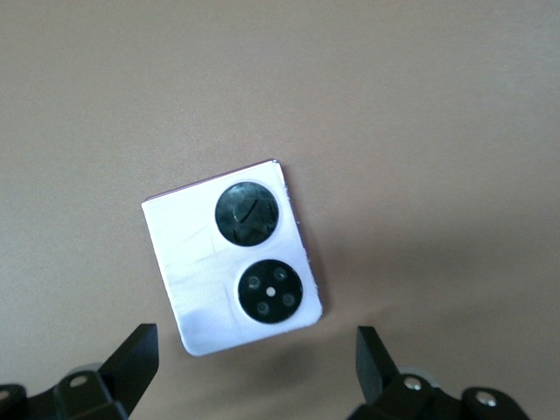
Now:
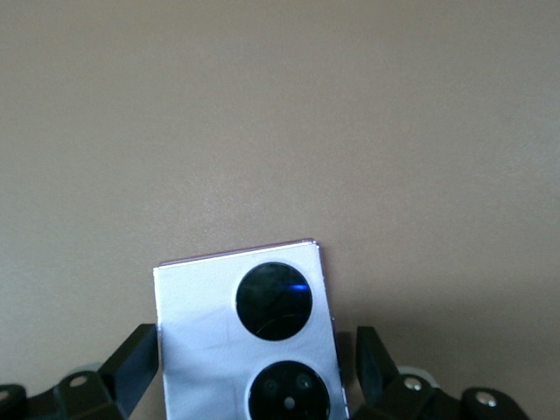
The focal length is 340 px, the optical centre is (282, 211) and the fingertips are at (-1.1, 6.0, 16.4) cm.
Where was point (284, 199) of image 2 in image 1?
[246, 128]
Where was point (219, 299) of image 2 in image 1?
[201, 220]
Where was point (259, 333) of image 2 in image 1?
[239, 242]
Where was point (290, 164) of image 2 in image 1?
[246, 96]
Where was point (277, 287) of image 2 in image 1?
[248, 201]
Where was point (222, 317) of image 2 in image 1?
[206, 234]
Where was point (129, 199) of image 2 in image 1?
[107, 148]
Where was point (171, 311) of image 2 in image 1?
[164, 236]
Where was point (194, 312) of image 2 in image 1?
[183, 234]
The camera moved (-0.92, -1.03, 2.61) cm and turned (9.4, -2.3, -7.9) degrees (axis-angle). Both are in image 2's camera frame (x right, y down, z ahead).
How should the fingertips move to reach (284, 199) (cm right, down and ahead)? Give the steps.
Same point in image 1: (246, 128)
Lens distortion: small
Without the rotation = (246, 128) rotated by (-9.4, 2.3, 7.9) degrees = (268, 182)
Shift in y = 182 − 199 = -17 px
Pixels from centre = 182 − 211 = -29 px
Depth = (focal length × move down − pixels from centre × move ahead) / shift = (340 × (-1.03) − (-29) × 2.61) / (-17) = (-350.2 − (-75.69)) / (-17) = -274.51 / (-17) = 16.1 cm
Right of the camera = (x − centre x) × depth / focal length = (284 − 282) × 16.1 / 340 = 0.1 cm
Down from the camera = (y − centre y) × depth / focal length = (199 − 211) × 16.1 / 340 = -0.6 cm
Offset = (right, down, depth) − fingertips = (0.1, -0.6, 16.1) − (-1.1, 6.0, 16.4) = (1.2, -6.6, -0.3) cm
Between the fingers? no
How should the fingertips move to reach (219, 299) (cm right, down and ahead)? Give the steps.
Same point in image 1: (201, 220)
Lens distortion: small
Without the rotation = (201, 220) rotated by (-9.4, 2.3, 7.9) degrees = (210, 266)
Shift in y = 266 − 299 = -33 px
Pixels from centre = 266 − 211 = 55 px
Depth = (focal length × move down − pixels from centre × move ahead) / shift = (340 × (-1.03) − 55 × 2.61) / (-33) = (-350.2 − 143.55) / (-33) = -493.75 / (-33) = 15.0 cm
Right of the camera = (x − centre x) × depth / focal length = (219 − 282) × 15.0 / 340 = -2.8 cm
Down from the camera = (y − centre y) × depth / focal length = (299 − 211) × 15.0 / 340 = 3.9 cm
Offset = (right, down, depth) − fingertips = (-2.8, 3.9, 15.0) − (-1.1, 6.0, 16.4) = (-1.7, -2.1, -1.4) cm
Between the fingers? no
